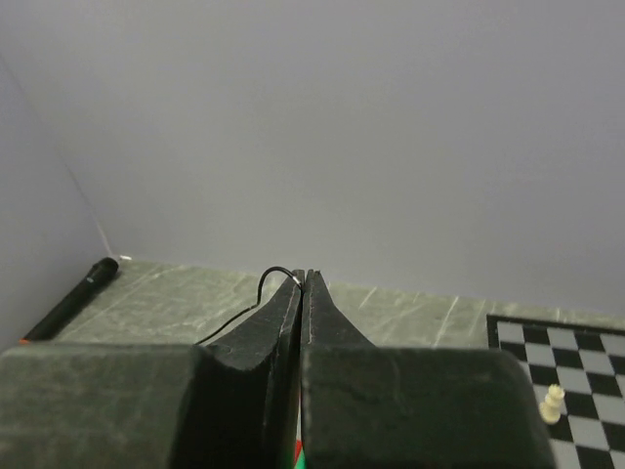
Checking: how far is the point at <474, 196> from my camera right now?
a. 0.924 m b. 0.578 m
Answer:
b
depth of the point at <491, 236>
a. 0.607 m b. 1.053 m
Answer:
a
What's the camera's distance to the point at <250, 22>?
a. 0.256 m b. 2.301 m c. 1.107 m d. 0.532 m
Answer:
d
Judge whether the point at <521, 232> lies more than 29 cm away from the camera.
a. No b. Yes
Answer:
b
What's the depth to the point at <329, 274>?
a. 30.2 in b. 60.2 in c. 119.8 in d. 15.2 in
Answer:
a
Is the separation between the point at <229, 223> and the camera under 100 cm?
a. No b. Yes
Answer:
b
